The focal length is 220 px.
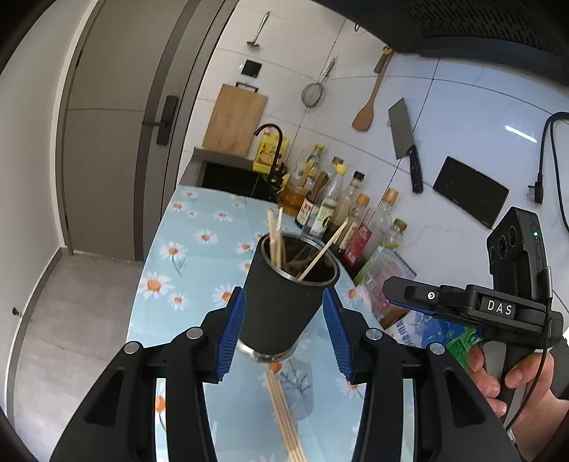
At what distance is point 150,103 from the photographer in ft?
2.783

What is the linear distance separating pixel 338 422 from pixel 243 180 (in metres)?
1.141

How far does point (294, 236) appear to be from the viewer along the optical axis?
0.310 meters

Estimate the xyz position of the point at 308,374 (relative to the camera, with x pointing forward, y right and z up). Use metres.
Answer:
(0.294, 0.035, -0.212)

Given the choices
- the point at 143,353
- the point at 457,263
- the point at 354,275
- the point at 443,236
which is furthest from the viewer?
the point at 354,275

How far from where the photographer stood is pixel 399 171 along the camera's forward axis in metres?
0.514

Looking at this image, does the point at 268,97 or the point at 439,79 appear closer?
the point at 439,79

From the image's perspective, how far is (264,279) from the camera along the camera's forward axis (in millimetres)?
239

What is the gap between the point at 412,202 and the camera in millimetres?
473

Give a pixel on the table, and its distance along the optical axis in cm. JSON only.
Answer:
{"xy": [192, 256], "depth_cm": 43.0}

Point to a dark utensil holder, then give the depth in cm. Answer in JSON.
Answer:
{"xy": [285, 299], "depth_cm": 23.4}

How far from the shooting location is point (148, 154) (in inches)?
39.54

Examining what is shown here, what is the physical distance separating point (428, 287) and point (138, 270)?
5.566ft

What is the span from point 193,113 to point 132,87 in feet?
1.394

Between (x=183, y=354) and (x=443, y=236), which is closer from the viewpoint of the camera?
(x=183, y=354)

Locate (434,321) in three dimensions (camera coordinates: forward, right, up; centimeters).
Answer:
(32.2, 27.7, -15.7)

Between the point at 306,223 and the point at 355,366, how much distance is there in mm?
596

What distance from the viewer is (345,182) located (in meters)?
0.706

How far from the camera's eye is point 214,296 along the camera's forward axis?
36.7 cm
